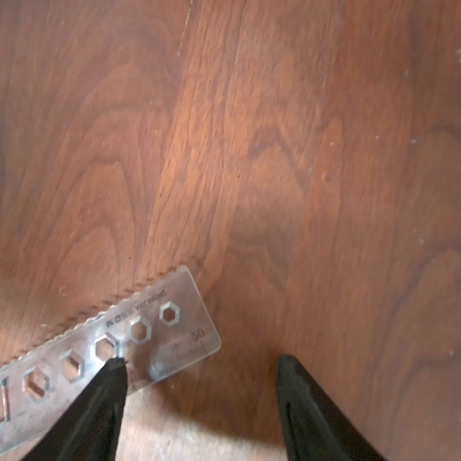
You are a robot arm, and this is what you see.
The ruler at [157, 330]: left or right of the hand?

Left

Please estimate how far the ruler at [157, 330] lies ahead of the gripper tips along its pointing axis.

12 mm

